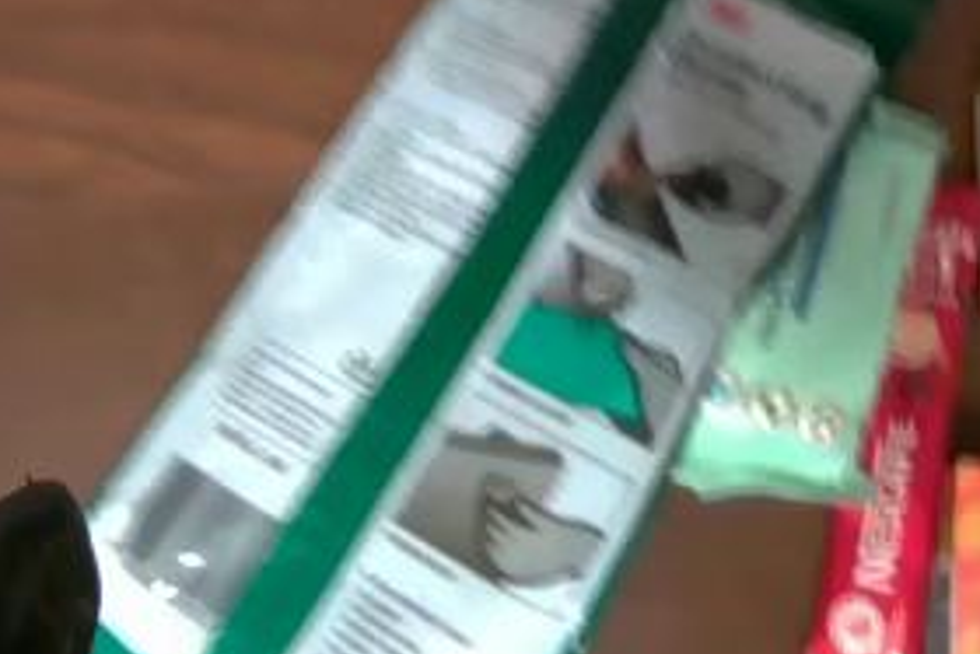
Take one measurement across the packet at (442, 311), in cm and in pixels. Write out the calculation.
Physical size ≈ 12.8 cm
Endpoints: (281, 225), (676, 436)
Apparent size = √((676 - 281)² + (436 - 225)²) = 448 px
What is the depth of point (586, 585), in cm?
28.0
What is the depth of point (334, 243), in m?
0.324
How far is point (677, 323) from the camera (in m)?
0.302
